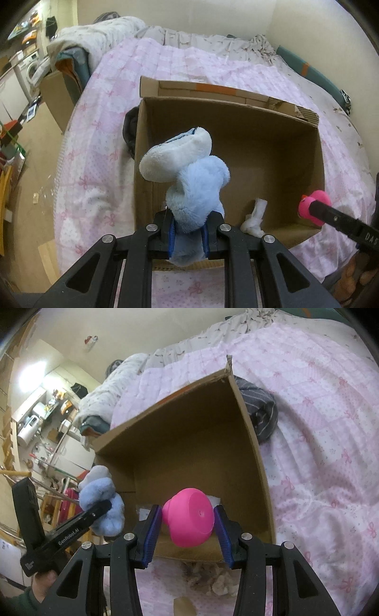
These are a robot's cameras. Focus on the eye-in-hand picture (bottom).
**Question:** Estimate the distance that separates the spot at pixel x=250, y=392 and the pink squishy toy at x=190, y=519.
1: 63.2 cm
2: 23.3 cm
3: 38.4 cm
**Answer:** 2

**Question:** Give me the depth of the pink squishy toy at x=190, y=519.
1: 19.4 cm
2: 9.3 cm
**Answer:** 2

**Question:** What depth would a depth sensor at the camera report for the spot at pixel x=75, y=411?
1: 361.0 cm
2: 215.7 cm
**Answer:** 2

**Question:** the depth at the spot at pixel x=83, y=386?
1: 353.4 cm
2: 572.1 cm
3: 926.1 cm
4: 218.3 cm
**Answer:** 4

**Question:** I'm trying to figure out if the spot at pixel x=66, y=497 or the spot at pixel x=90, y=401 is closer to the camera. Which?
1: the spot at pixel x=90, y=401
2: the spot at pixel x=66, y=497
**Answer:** 1

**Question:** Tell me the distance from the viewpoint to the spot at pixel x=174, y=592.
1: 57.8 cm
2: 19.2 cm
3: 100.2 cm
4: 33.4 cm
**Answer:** 2

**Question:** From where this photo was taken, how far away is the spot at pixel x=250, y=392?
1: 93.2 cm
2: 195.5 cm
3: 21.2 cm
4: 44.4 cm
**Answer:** 3

